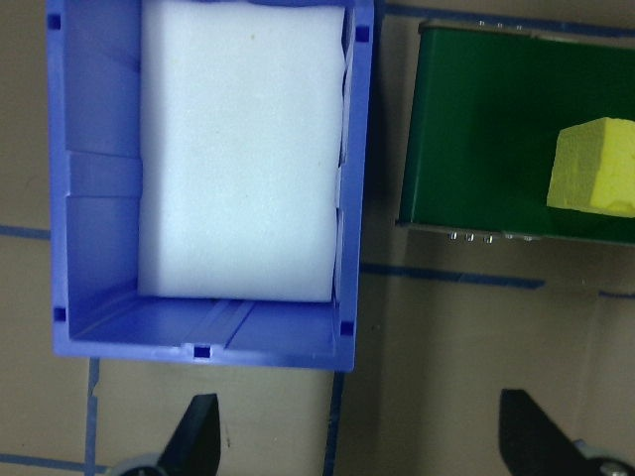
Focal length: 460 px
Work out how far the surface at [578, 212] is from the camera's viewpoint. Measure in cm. 35.6 cm
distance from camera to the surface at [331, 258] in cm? 40.1 cm
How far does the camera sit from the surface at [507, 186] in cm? 35.5 cm
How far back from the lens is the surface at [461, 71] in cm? 34.8 cm
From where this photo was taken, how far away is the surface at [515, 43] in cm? 34.5 cm
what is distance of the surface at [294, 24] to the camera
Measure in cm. 38.3 cm
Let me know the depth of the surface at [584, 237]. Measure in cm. 35.8 cm
